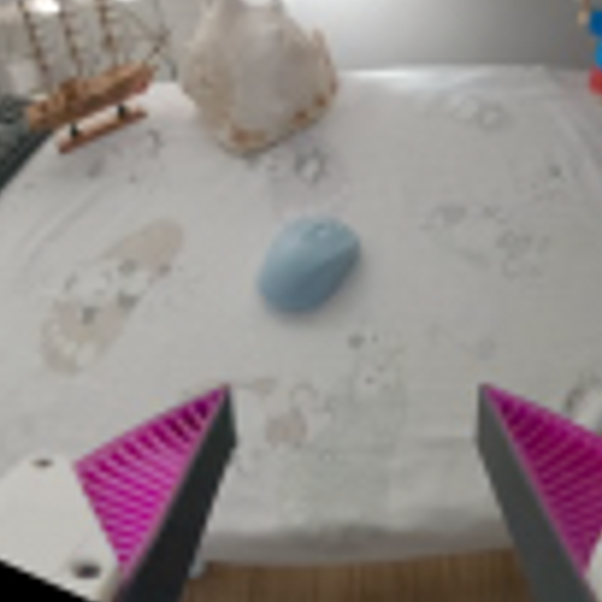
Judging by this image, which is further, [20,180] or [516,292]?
[20,180]

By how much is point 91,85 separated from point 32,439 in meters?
0.43

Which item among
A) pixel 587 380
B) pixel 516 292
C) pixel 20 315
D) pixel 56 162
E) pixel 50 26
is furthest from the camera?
pixel 50 26

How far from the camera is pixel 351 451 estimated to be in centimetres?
35.6

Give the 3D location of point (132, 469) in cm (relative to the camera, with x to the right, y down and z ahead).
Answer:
(-4.0, 4.1, 11.4)

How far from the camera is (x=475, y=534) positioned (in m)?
0.32

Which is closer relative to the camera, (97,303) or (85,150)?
(97,303)

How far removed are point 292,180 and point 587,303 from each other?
319mm

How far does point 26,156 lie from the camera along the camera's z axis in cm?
59.4

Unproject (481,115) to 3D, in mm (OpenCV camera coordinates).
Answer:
(219, -223, 574)

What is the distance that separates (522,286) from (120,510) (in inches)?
15.74

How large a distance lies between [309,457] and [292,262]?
0.523 ft

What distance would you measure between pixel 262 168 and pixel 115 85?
229mm

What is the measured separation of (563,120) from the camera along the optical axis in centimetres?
54.9

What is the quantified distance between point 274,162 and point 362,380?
278 millimetres

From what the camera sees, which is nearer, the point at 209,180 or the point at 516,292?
the point at 516,292

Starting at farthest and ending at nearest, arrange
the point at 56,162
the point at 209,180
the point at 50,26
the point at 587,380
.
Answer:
the point at 50,26, the point at 56,162, the point at 209,180, the point at 587,380

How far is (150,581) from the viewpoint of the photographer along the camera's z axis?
0.09m

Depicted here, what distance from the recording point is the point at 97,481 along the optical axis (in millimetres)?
107

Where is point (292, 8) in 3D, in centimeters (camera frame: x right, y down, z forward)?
(-2.6, -50.6, 80.2)

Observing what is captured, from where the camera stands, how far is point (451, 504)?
1.056 ft

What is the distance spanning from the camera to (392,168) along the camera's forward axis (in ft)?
1.74

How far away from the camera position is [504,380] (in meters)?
0.37
